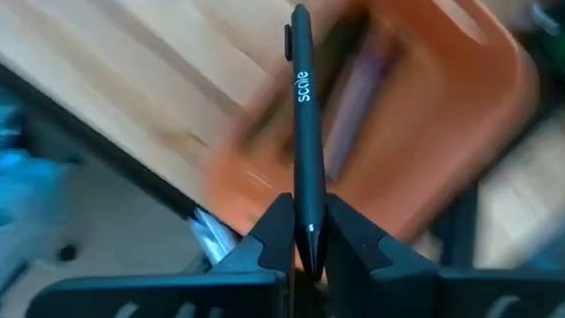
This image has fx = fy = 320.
Compare the depth of the point at x=95, y=154 and the black pen at pixel x=302, y=102. Which is farther?
The point at x=95, y=154 is farther.
Compare the depth of the point at x=400, y=87 and the point at x=214, y=314. Which is farther?
The point at x=400, y=87 is farther.
In the actual world, the point at x=96, y=117 is how far from the point at x=214, y=314, in millimeters?
Looks like 282 mm.
The point at x=96, y=117 — depth, in millimeters?
Somewhere near 270 mm.
